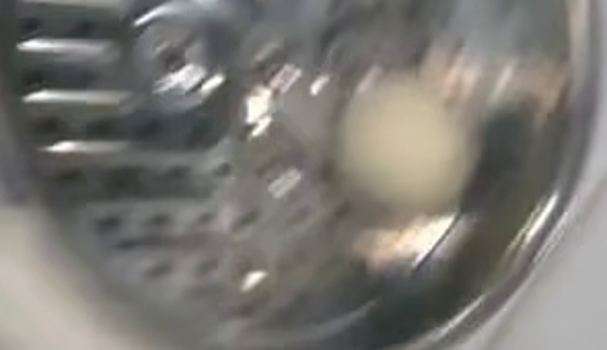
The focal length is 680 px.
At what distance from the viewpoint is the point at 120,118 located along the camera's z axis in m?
0.337

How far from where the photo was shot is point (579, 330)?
595 millimetres

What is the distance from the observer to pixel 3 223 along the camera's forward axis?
0.422 metres

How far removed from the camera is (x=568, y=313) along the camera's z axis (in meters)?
0.616

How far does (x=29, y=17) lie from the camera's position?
1.032ft

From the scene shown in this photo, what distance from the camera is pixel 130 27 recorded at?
33.8 cm

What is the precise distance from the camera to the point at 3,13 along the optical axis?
12.11 inches

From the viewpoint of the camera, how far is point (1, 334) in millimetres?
420
